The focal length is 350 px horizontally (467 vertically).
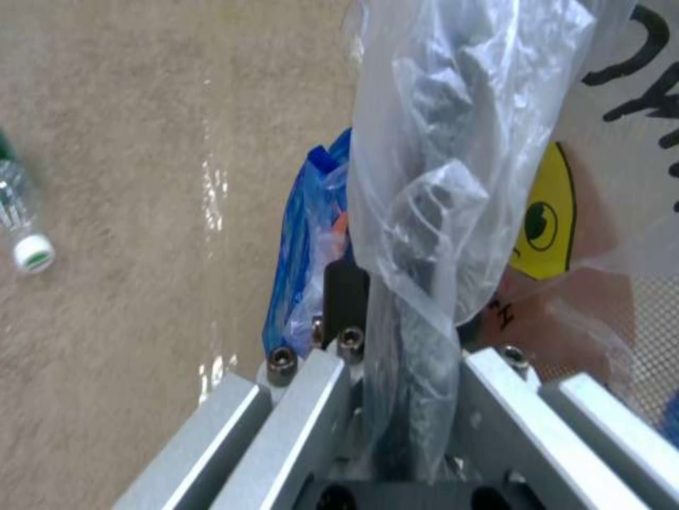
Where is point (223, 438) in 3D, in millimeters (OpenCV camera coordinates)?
(-24, 29, 72)

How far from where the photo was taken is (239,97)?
1.700ft

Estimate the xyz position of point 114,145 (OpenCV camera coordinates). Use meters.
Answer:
(-0.303, -0.110, 0.463)

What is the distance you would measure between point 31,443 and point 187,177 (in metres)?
0.27

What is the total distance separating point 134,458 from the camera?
353 mm

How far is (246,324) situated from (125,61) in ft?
1.18

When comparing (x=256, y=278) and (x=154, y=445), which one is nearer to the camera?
(x=154, y=445)

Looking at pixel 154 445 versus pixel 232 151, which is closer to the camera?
pixel 154 445

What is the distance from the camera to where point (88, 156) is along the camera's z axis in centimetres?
45.2

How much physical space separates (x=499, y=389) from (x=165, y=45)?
1.994 ft

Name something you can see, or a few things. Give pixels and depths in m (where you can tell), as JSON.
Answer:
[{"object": "crinkly clear plastic bag", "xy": [453, 157]}, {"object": "green-and-white cap", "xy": [34, 253], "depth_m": 0.372}]

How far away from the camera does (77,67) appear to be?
49.4cm

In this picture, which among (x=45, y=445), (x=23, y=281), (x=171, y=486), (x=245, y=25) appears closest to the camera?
(x=171, y=486)

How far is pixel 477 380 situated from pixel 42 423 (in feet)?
1.46

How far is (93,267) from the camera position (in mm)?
408

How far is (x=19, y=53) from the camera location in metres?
0.48

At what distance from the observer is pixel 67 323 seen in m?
0.38

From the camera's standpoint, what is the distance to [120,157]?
45.9cm
